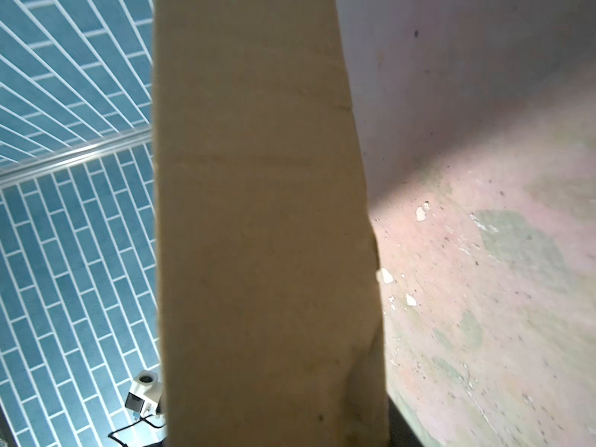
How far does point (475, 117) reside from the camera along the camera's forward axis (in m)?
0.13

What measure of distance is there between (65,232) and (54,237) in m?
0.03

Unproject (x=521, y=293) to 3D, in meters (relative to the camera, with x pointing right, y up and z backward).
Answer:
(0.123, -0.036, -0.137)

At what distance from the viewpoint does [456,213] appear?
16.1 centimetres

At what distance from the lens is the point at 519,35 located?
4.10 inches

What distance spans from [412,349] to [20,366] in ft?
3.08

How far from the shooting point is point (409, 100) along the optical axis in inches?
6.52

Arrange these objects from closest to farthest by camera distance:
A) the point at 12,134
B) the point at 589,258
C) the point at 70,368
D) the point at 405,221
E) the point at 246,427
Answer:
1. the point at 246,427
2. the point at 589,258
3. the point at 405,221
4. the point at 12,134
5. the point at 70,368

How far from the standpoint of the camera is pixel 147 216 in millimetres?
732

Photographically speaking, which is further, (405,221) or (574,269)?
(405,221)

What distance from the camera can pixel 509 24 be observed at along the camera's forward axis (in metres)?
0.11

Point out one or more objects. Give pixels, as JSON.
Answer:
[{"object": "cardboard", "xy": [263, 232]}]

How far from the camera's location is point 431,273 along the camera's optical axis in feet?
0.66

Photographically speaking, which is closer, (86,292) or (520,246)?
(520,246)

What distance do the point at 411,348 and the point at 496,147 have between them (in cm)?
22.3

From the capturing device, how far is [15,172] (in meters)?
0.67

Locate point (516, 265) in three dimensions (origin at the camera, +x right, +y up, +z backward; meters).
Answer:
(0.118, -0.021, -0.135)

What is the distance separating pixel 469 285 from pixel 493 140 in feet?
0.30
